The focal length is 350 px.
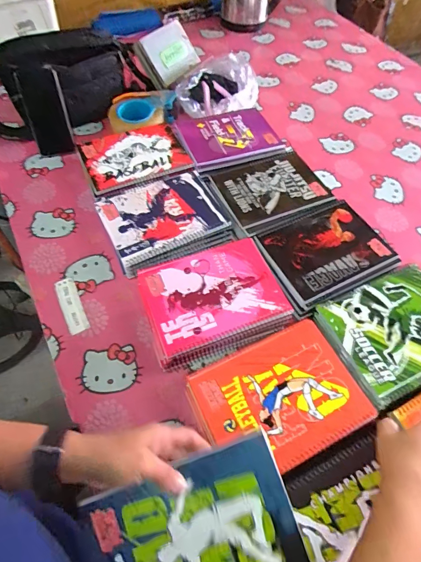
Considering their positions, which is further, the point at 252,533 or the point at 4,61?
the point at 4,61

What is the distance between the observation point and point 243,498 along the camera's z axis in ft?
1.209

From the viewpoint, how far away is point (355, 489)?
0.413 metres

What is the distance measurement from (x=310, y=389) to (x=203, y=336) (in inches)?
6.28

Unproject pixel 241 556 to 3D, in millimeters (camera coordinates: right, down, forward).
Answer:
(31, 271, 357)

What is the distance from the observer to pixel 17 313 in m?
1.428

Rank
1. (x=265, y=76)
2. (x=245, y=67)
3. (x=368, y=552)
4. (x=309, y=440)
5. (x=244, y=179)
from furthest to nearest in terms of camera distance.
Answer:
(x=265, y=76)
(x=245, y=67)
(x=244, y=179)
(x=309, y=440)
(x=368, y=552)

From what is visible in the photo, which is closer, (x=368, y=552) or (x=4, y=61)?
(x=368, y=552)

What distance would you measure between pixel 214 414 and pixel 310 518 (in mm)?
153

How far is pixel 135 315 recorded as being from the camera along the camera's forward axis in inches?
22.87

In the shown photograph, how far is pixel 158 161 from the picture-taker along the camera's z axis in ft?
2.295

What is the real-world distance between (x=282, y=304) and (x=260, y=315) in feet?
0.126

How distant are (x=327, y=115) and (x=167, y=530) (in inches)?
36.93

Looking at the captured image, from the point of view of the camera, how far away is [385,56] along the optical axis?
1070 mm

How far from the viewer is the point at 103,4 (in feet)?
3.874

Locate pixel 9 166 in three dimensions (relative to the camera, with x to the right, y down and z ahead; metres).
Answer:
(-0.426, -0.244, 0.753)

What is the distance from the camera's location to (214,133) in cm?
74.8

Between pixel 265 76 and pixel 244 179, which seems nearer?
pixel 244 179

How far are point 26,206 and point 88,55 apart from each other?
0.348m

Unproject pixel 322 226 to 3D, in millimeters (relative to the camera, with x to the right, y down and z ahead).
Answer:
(199, -96, 616)

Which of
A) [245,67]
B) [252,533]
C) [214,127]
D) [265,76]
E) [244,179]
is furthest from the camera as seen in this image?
[265,76]

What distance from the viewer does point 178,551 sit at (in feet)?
1.168

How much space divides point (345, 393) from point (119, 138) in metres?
0.639
